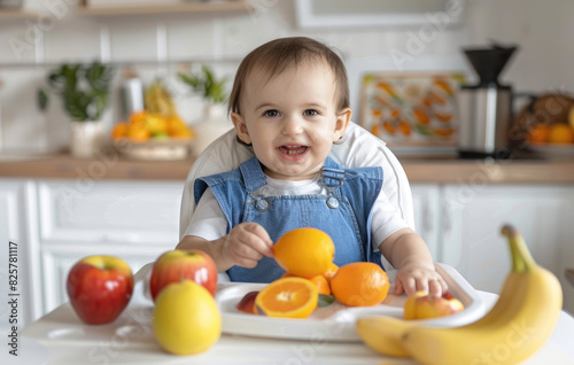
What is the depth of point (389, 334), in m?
0.63
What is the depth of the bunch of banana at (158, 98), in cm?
257.0
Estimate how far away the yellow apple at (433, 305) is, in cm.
69.5
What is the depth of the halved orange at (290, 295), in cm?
72.4
